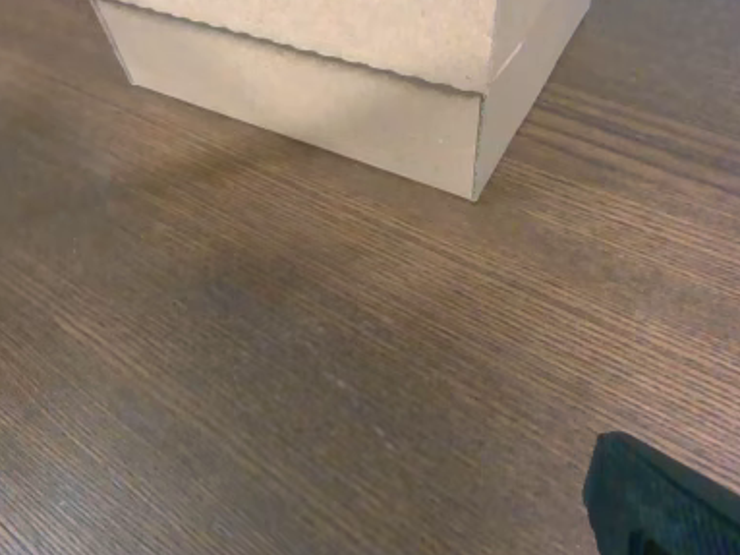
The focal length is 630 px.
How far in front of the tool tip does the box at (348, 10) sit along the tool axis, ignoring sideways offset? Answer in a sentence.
Only counting the approach direction, the box at (348, 10) is forward of the fingertip plane by 0.143 metres.
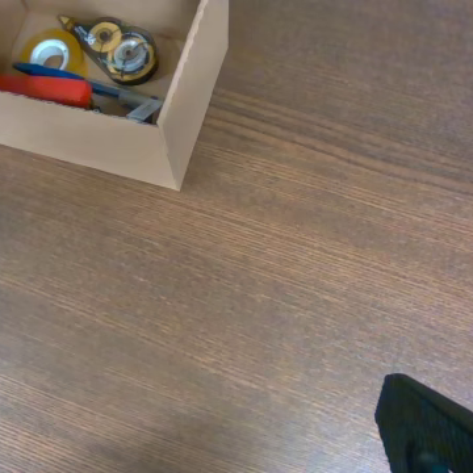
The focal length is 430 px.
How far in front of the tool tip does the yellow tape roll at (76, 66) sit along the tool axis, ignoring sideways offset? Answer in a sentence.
Only counting the approach direction, the yellow tape roll at (76, 66) is forward of the fingertip plane by 0.313 metres.
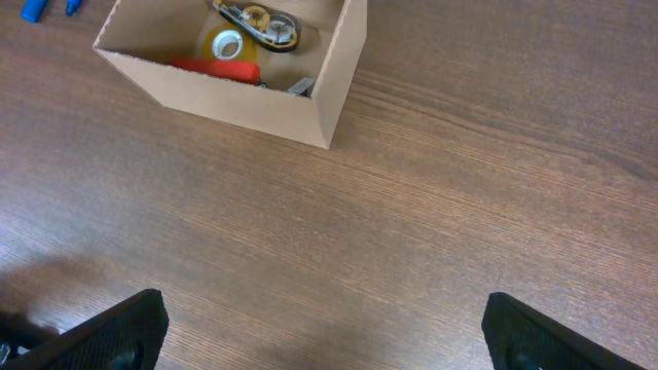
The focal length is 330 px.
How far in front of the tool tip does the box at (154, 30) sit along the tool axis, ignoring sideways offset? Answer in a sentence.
Only counting the approach direction, the box at (154, 30) is forward of the fingertip plane by 0.280 metres.
